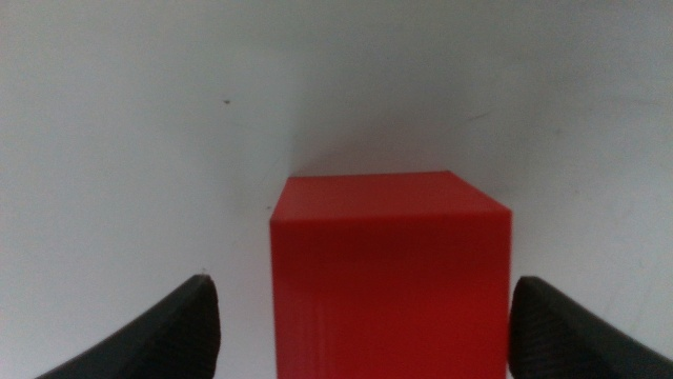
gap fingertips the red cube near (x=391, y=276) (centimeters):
2.3
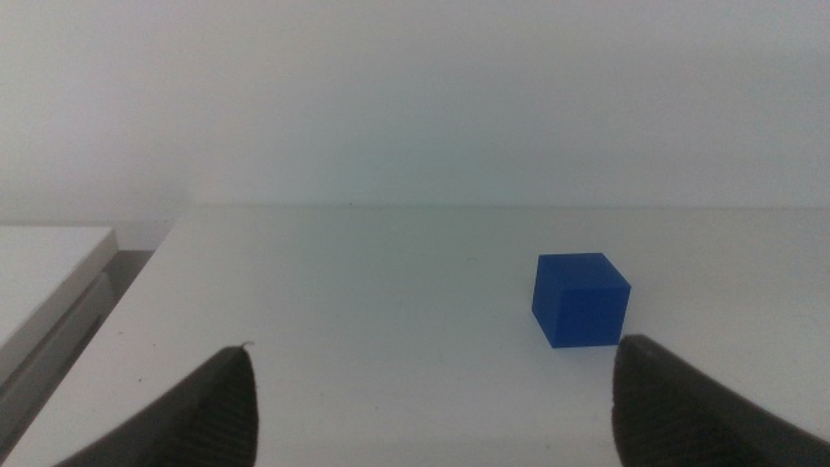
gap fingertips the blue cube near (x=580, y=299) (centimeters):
31.4
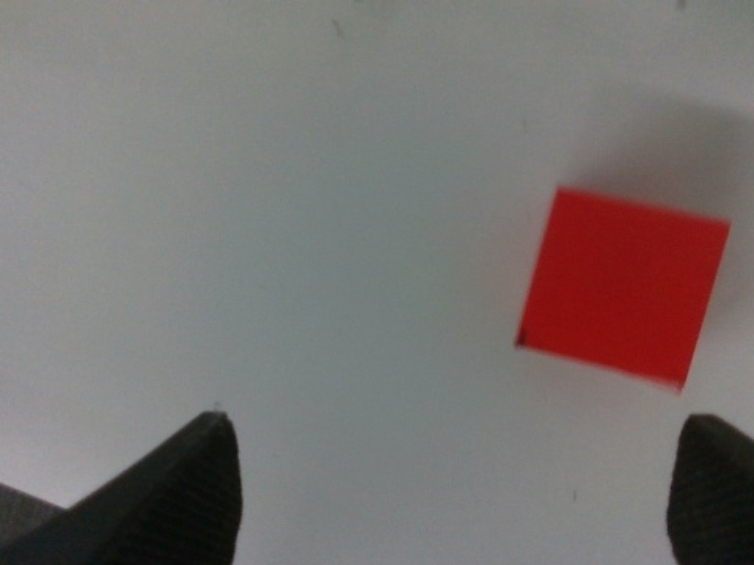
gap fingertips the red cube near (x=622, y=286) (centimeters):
10.0
